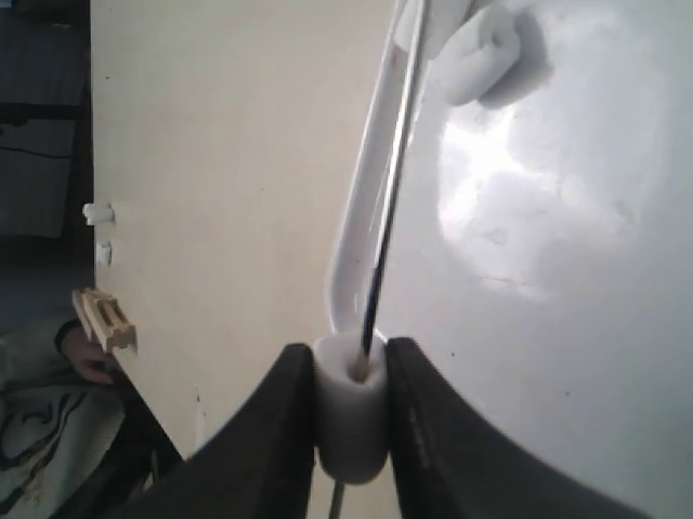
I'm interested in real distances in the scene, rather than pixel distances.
Measured point to point, pixel <233, 354> and pixel <532, 359> are 25 cm apart.
Between pixel <363, 164> and pixel <597, 74>, the lens is nearest to pixel <597, 74>.
Between pixel <532, 359> and pixel <233, 354>, the object deeper in the scene is pixel <233, 354>.
Of pixel <330, 342> and pixel <588, 96>, the one nearer the lens is pixel <330, 342>.
Seen from the camera, pixel <607, 110> lies at a depth of 15 cm.
Measured in 3D, the distance from pixel <597, 74> to pixel <330, 342> is 10 cm.
